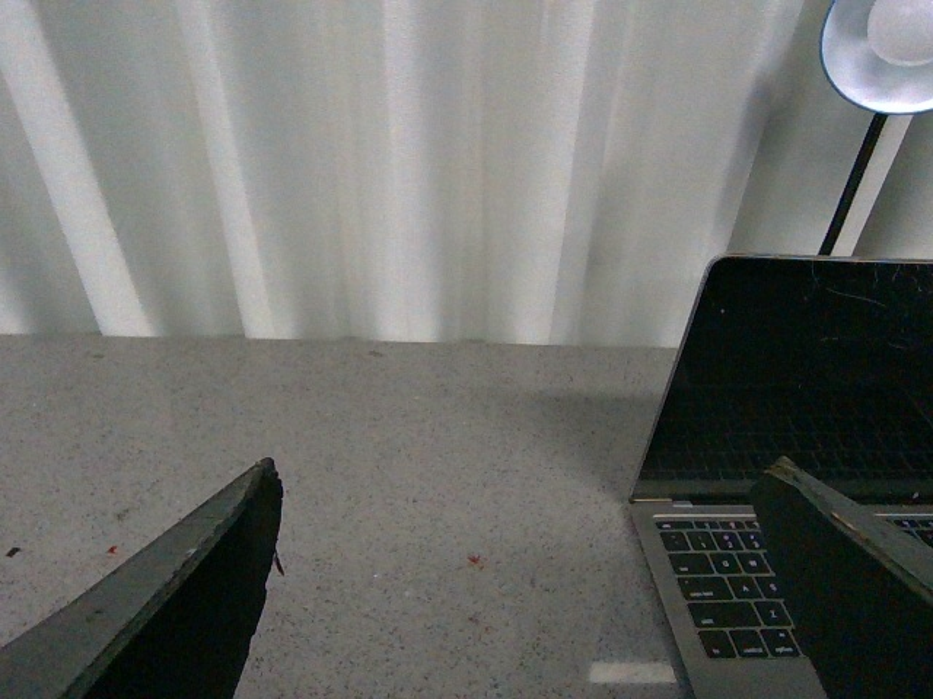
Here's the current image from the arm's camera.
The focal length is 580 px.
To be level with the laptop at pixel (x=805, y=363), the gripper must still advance 0.23 m.
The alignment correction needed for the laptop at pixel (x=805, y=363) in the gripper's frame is 0.20 m to the right and 0.11 m down.
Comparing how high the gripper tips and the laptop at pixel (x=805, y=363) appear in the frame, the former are lower.
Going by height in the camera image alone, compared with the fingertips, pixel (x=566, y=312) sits higher.
